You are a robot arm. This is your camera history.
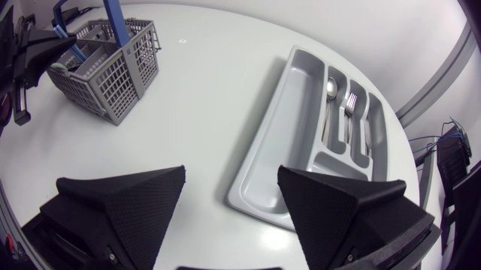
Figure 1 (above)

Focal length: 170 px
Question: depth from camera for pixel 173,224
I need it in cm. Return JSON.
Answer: {"value_cm": 19}

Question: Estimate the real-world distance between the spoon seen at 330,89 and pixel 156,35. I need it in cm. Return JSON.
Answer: {"value_cm": 38}

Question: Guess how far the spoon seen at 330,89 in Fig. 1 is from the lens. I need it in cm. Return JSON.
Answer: {"value_cm": 34}

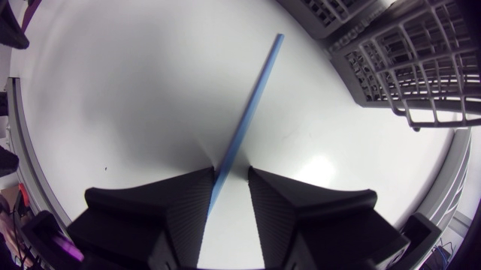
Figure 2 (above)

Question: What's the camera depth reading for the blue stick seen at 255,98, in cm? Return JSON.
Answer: {"value_cm": 11}

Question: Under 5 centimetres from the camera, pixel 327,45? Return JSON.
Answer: {"value": false}

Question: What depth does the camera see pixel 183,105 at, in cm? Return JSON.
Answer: {"value_cm": 11}

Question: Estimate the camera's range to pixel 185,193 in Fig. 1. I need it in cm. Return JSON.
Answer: {"value_cm": 21}

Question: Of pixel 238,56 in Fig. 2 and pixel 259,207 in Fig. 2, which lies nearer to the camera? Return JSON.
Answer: {"value": "pixel 259,207 in Fig. 2"}

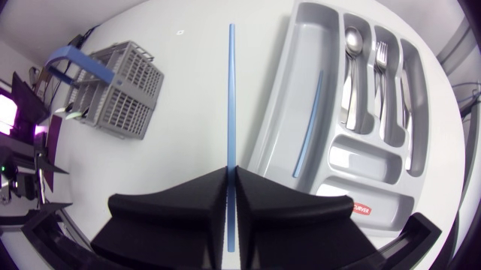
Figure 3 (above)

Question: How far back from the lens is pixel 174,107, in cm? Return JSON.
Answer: {"value_cm": 30}

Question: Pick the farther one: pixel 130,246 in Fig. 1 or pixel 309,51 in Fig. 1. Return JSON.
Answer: {"value": "pixel 309,51 in Fig. 1"}

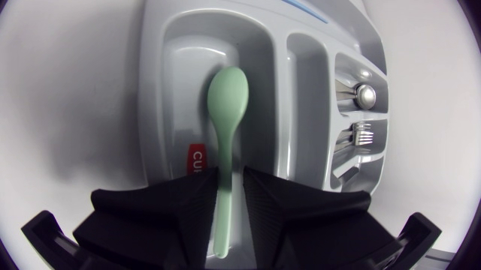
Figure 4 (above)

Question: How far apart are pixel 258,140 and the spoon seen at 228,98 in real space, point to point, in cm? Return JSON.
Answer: {"value_cm": 3}

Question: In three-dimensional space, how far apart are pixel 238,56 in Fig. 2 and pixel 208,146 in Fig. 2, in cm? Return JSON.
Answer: {"value_cm": 6}

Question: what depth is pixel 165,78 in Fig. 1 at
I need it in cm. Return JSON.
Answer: {"value_cm": 31}

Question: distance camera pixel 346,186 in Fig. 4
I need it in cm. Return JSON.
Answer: {"value_cm": 23}

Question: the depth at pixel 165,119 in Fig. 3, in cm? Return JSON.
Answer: {"value_cm": 30}

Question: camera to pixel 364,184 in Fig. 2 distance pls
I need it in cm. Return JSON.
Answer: {"value_cm": 12}

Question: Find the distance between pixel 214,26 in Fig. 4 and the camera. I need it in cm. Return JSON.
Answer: {"value_cm": 8}

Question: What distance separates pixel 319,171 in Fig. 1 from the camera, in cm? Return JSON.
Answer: {"value_cm": 25}

